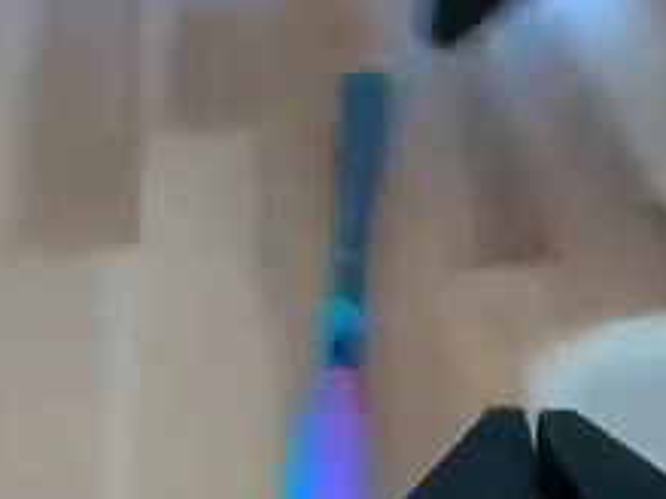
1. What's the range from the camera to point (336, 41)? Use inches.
15.7
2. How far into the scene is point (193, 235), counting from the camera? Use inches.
12.8
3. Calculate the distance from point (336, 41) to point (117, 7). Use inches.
3.6
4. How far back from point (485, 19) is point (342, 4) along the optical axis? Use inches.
5.6
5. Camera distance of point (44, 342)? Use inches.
11.7
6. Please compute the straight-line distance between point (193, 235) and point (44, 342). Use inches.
2.3
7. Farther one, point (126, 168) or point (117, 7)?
point (117, 7)
